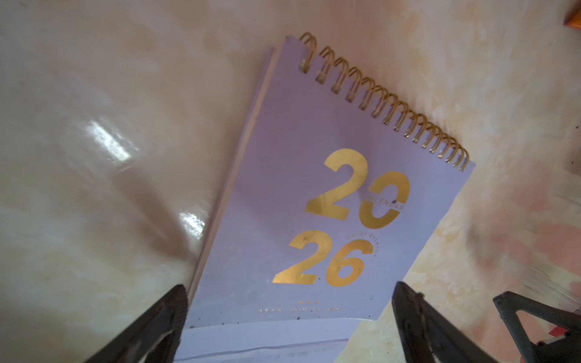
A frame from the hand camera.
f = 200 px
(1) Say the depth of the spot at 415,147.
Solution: The spot at 415,147 sits about 4.6 in away.
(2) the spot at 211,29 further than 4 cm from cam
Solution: Yes.
